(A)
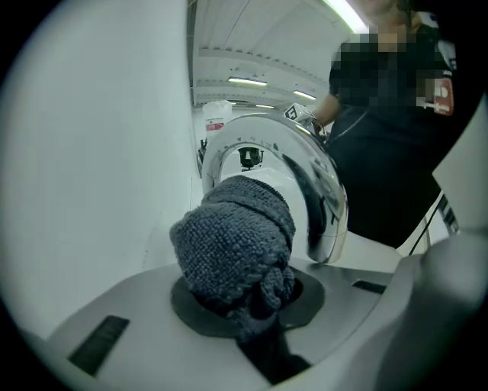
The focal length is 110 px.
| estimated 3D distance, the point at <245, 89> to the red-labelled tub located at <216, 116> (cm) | 418 |
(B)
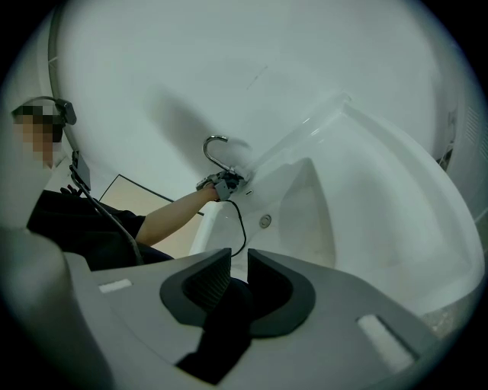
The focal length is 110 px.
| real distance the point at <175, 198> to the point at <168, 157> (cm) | 51 |
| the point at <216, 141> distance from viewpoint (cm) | 48 |
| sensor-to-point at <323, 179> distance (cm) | 25 |
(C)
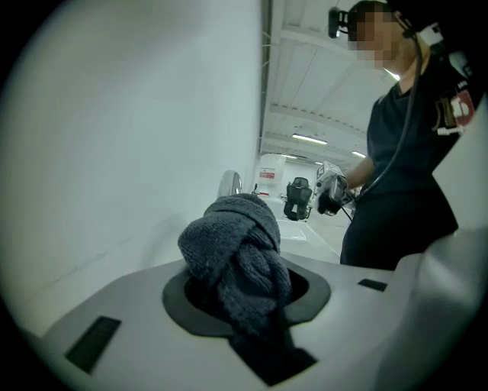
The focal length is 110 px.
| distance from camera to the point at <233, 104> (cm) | 41 |
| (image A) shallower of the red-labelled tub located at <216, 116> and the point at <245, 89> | red-labelled tub located at <216, 116> |
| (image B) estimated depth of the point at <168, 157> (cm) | 60 |
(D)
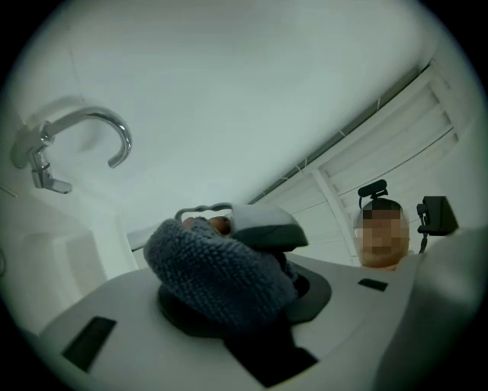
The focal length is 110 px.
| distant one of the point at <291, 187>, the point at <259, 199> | point at <259, 199> |
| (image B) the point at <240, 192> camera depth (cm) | 56 |
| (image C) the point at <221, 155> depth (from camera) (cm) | 39 |
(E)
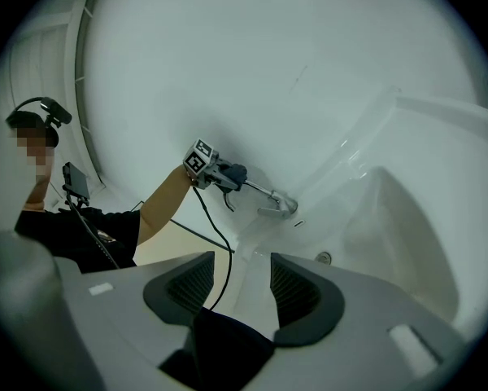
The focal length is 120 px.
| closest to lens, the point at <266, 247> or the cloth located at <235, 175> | cloth located at <235, 175> |
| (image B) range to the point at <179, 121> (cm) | 42 |
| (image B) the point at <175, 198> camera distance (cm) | 100 |
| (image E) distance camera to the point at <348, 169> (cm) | 28 |
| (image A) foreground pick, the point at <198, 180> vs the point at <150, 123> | point at <150, 123> |
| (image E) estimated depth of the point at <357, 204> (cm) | 27 |
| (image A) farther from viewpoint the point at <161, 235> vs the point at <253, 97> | point at <253, 97> |
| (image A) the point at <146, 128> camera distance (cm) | 11 |
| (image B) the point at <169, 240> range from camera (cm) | 90 |
